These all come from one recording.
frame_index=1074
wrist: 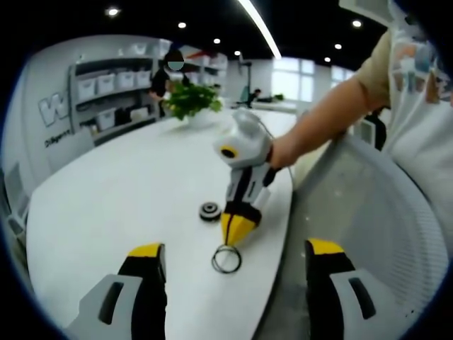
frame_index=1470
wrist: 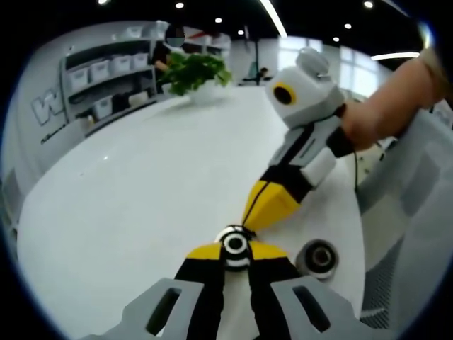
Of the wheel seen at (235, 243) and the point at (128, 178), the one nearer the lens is the wheel seen at (235, 243).
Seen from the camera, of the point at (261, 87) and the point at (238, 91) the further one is the point at (261, 87).
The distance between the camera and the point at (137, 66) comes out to 139.5 cm.
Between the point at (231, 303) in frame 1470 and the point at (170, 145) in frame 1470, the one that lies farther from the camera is the point at (170, 145) in frame 1470.
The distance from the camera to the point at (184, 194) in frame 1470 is 20.3 cm.
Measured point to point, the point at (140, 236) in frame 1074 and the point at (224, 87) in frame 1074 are 497.4 cm apart.
